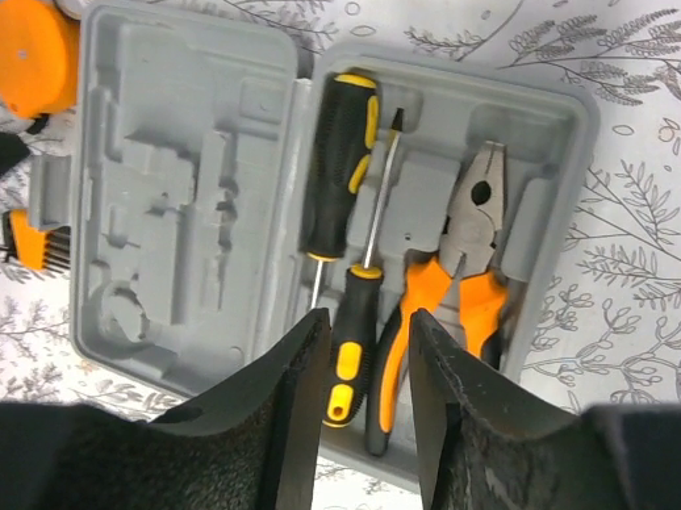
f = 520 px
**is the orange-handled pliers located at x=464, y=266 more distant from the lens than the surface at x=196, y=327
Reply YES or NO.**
NO

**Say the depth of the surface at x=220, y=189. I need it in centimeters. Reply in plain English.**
The surface at x=220, y=189 appears at a camera distance of 26.3 cm.

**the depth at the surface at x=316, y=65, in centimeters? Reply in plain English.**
The surface at x=316, y=65 has a depth from the camera of 25.0 cm.

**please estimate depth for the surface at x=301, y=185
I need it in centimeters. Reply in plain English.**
Measured from the camera, the surface at x=301, y=185 is 24.2 cm away.

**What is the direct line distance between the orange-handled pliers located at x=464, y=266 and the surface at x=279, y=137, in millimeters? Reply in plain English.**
Measured point to point, the orange-handled pliers located at x=464, y=266 and the surface at x=279, y=137 are 104 mm apart.

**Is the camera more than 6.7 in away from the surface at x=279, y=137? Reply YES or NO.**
YES

